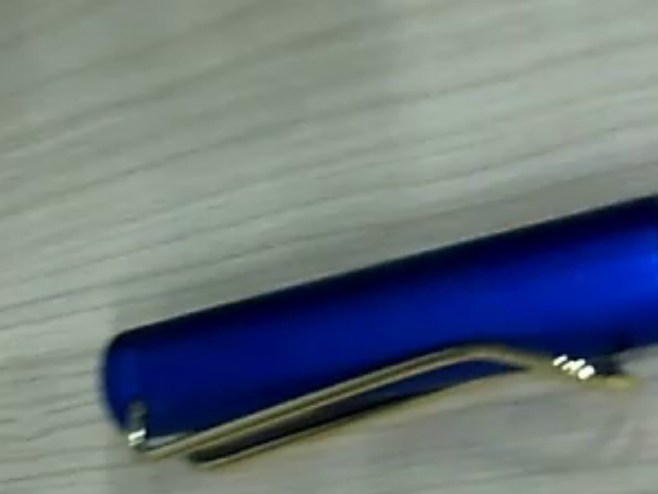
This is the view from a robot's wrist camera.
| 3D distance between the surface at (419, 7) and the surface at (335, 80) | 0.01 m |
| 3D distance between the surface at (324, 5) and the surface at (579, 43) | 0.03 m |
| the surface at (579, 43) camera depth | 0.12 m |
| viewer distance to the surface at (324, 5) | 0.13 m |
| sensor-to-surface at (413, 103) distance | 0.13 m |
